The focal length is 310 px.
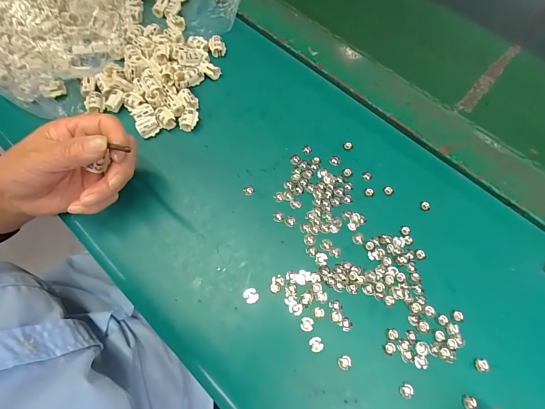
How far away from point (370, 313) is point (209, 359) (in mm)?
139

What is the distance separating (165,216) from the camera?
29.8 centimetres

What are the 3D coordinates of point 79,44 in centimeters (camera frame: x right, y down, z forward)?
(-21.9, -18.1, 35.3)

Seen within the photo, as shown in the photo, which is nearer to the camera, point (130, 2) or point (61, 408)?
point (61, 408)

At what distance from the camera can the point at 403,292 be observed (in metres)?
0.268

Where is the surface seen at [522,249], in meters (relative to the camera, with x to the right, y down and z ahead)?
(0.226, 0.041, 0.282)

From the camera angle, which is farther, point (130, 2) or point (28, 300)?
point (130, 2)

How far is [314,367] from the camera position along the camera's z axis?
0.811 ft

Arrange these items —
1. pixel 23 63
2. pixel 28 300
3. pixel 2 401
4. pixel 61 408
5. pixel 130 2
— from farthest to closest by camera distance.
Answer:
pixel 130 2 > pixel 23 63 > pixel 28 300 > pixel 61 408 > pixel 2 401

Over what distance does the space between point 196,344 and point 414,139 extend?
288mm

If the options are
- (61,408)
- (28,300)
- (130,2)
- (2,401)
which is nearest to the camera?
(2,401)

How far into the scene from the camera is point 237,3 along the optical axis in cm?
38.5

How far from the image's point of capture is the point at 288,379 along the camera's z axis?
246mm

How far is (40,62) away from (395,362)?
455 mm

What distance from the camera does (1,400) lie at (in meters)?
0.185

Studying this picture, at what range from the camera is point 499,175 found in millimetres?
303

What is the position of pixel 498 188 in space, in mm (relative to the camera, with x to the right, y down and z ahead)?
(219, -16, 301)

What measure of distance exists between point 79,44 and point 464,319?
0.479 metres

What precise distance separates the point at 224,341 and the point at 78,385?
108 mm

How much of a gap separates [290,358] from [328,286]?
0.066 m

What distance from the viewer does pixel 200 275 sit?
0.275 meters

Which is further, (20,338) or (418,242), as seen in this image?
(418,242)

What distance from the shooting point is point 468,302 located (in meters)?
0.267
